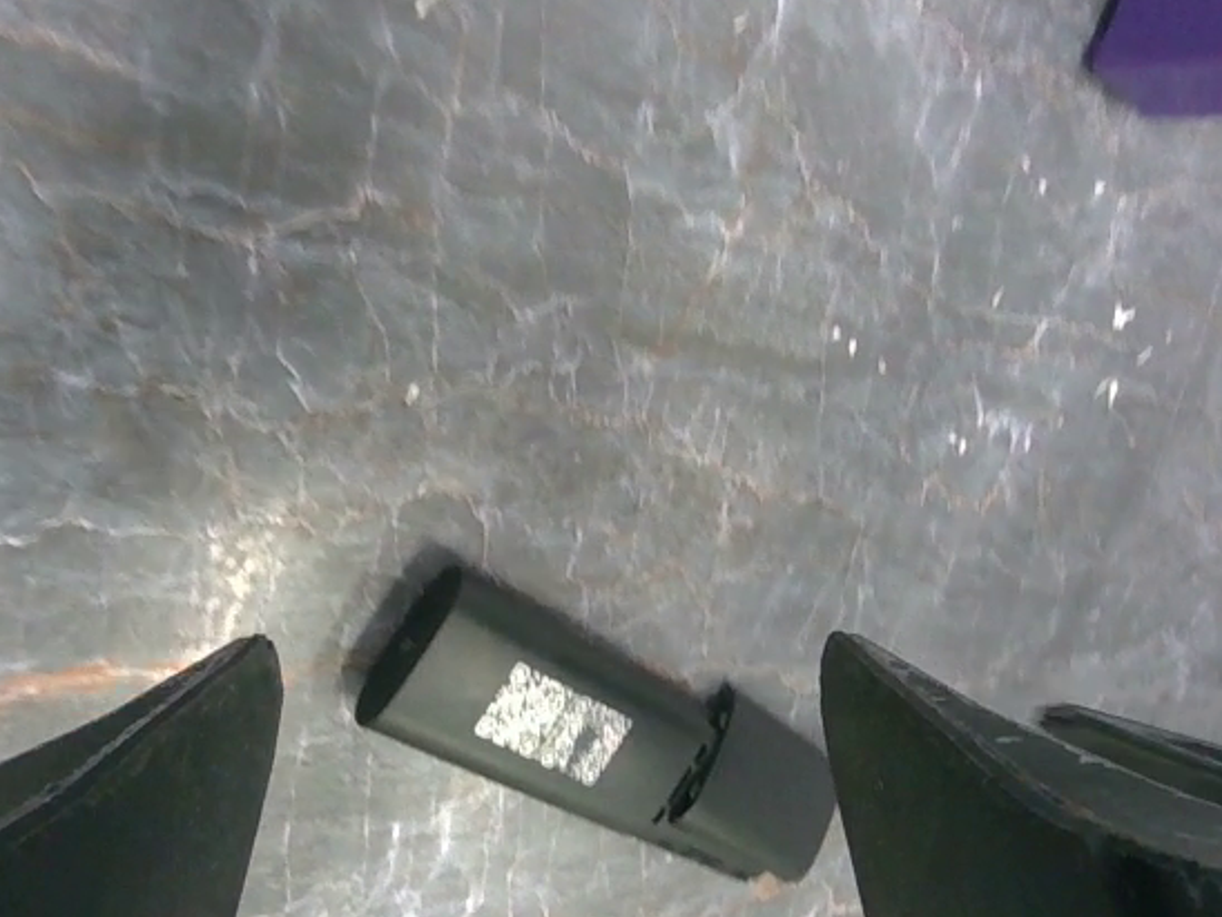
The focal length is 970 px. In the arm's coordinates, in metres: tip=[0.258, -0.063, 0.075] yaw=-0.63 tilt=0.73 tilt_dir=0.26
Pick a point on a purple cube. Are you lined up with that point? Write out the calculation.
Purple cube: at (1196, 54)
Spot straight below the gripper: (396, 534)
Error right in the image ≈ 0.198 m
Error up in the image ≈ 0.100 m
Image right, in the arm's axes = (cos(yaw), sin(yaw)) = (cos(-0.63), sin(-0.63)) = (0.808, -0.589)
Image up, in the arm's axes = (-sin(yaw), cos(yaw)) = (0.589, 0.808)
Move = error right × image right + error up × image up = 0.198 × (0.808, -0.589) + 0.100 × (0.589, 0.808) = (0.219, -0.036) m
New position = tip + move = (0.258, -0.063) + (0.219, -0.036) = (0.477, -0.099) m
Distance to move = √(0.219² + (-0.036)²) = 0.222 m
Lined up (within 0.02 m)? 0.222 ≥ 0.02, so no
